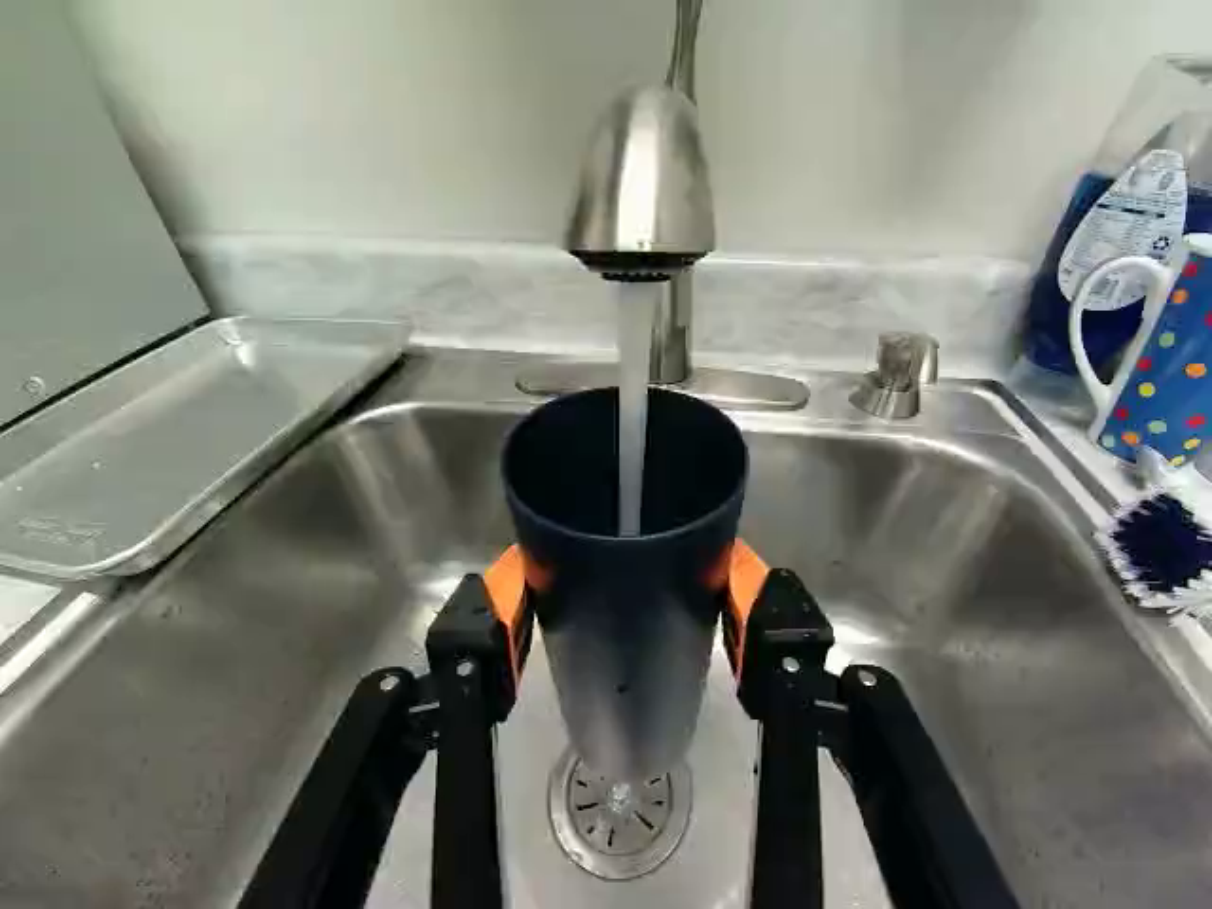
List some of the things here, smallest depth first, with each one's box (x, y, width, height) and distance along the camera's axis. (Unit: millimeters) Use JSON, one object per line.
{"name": "metal faucet", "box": [517, 0, 292, 409], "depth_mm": 131}
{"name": "metal tray", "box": [0, 318, 407, 263], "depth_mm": 321}
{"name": "metal sink strainer", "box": [549, 748, 142, 133], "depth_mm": 337}

